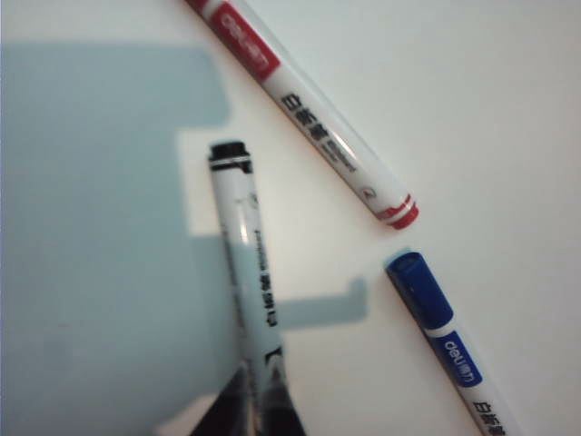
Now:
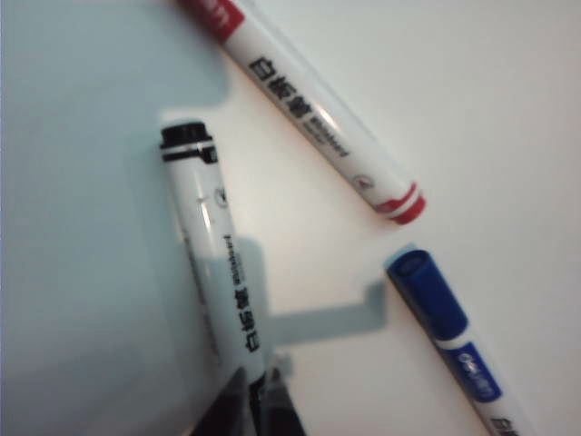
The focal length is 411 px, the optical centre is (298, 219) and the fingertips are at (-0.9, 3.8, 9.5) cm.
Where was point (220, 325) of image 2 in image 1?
[248, 303]
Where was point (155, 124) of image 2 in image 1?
[203, 141]
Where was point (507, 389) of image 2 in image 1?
[487, 375]
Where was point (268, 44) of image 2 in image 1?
[296, 83]
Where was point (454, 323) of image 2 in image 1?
[441, 315]
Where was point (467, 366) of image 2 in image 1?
[452, 353]
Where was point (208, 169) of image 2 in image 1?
[245, 177]
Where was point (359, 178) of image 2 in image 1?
[364, 190]
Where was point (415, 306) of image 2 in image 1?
[408, 299]
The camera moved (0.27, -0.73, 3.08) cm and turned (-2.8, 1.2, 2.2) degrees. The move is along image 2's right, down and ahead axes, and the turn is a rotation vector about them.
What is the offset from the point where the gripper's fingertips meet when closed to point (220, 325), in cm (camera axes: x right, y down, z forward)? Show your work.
In image 1: (248, 303)
Lens distortion: small
Corrected for the turn = (248, 303) rotated by (2.8, -1.2, -2.2) degrees = (243, 284)
Disparity in y = 284 - 325 = -41 px
Pixels from centre = 284 - 219 = 65 px
Depth = (focal length × move down - pixels from centre × move ahead) / disparity = (411 × (-0.73) - 65 × 3.08) / (-41) = (-300.03 - 200.2) / (-41) = -500.23 / (-41) = 12.2 cm
Right of the camera = (x - centre x) × depth / focal length = (220 - 298) × 12.2 / 411 = -2.3 cm
Down from the camera = (y - centre y) × depth / focal length = (325 - 219) × 12.2 / 411 = 3.1 cm
Offset = (right, down, depth) - fingertips = (-2.3, 3.1, 12.2) - (-0.9, 3.8, 9.5) = (-1.4, -0.7, 2.7) cm
Would closing now pinch that exact spot? no
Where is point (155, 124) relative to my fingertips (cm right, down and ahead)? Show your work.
In image 1: (203, 141)
Lens distortion: small
Corrected for the turn = (203, 141) rotated by (2.8, -1.2, -2.2) degrees = (189, 123)
Disparity in x = 189 - 155 = 34 px
Pixels from centre = 189 - 298 = -109 px
Depth = (focal length × move right - pixels from centre × move ahead) / disparity = (411 × 0.27 - (-109) × 3.08) / 34 = (110.97 - (-335.72)) / 34 = 446.69 / 34 = 13.1 cm
Right of the camera = (x - centre x) × depth / focal length = (155 - 298) × 13.1 / 411 = -4.6 cm
Down from the camera = (y - centre y) × depth / focal length = (124 - 219) × 13.1 / 411 = -3.0 cm
Offset = (right, down, depth) - fingertips = (-4.6, -3.0, 13.1) - (-0.9, 3.8, 9.5) = (-3.7, -6.8, 3.6) cm
Would closing now pinch that exact spot? no
